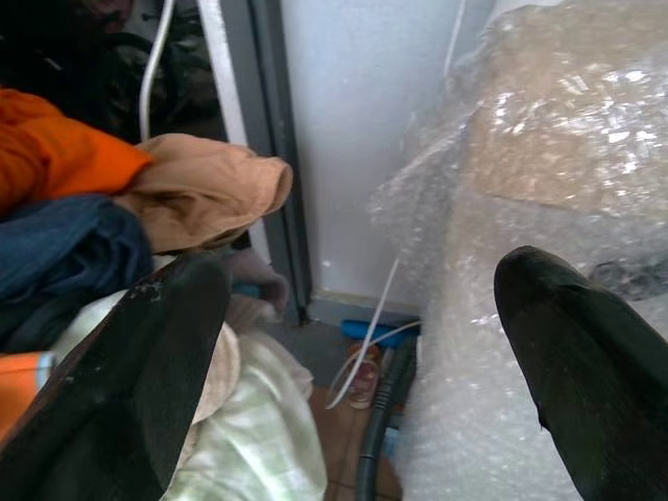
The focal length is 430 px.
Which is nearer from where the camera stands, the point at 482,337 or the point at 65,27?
the point at 482,337

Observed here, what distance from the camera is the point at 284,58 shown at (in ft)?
2.35

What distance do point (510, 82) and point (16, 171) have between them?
321mm

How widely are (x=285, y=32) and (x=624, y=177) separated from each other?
0.67 meters

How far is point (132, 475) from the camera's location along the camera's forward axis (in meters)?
0.06

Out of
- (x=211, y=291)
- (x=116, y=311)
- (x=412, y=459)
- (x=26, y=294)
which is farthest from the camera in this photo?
(x=412, y=459)

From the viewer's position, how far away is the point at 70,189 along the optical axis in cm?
33.6

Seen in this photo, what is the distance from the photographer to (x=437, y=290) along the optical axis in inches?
9.08

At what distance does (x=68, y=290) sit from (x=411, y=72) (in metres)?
0.61

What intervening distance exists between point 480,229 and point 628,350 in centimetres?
12.6

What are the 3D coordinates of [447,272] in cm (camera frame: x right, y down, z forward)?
(5.6, 1.2, 21.5)

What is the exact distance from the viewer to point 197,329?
0.272ft

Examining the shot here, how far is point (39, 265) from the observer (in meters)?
0.22

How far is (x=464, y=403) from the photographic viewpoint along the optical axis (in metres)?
0.24

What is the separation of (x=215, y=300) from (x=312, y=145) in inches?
29.73

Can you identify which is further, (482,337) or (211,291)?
(482,337)

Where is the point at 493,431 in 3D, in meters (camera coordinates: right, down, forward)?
(0.089, 0.104, 0.238)

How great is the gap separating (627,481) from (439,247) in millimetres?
162

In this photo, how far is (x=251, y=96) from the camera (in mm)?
724

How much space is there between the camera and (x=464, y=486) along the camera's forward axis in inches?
11.19

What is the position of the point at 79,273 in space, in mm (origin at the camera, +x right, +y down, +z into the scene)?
(-148, 14, 240)

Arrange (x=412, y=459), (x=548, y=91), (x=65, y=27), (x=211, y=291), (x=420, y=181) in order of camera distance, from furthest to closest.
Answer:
(x=65, y=27) → (x=412, y=459) → (x=420, y=181) → (x=548, y=91) → (x=211, y=291)

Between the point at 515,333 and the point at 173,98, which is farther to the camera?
the point at 173,98
